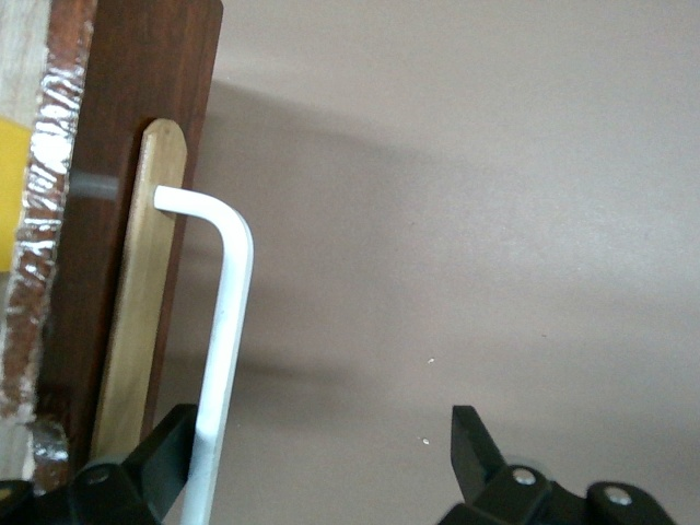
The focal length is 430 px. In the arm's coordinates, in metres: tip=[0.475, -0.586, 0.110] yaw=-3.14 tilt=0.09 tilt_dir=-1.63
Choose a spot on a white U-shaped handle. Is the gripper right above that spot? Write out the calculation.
White U-shaped handle: pixel (168, 199)
Where the gripper would land: (337, 360)
Gap right in the image ~ -0.047 m
Gap up in the image ~ 0.084 m
Image right, in the arm's axes = (cos(yaw), sin(yaw)) = (cos(-3.14), sin(-3.14)) = (-1.000, -0.002)
Image up, in the arm's axes = (-sin(yaw), cos(yaw)) = (0.002, -1.000)
Move = gap right * image right + gap up * image up = -0.047 * (-1.000, -0.002) + 0.084 * (0.002, -1.000) = (0.047, -0.084) m
Goal = tip + move = (0.475, -0.586) + (0.047, -0.084) = (0.522, -0.670) m
Length of the move = sqrt(0.047**2 + (-0.084)**2) = 0.096 m
Lined up (within 0.02 m)? 0.096 >= 0.02, so no
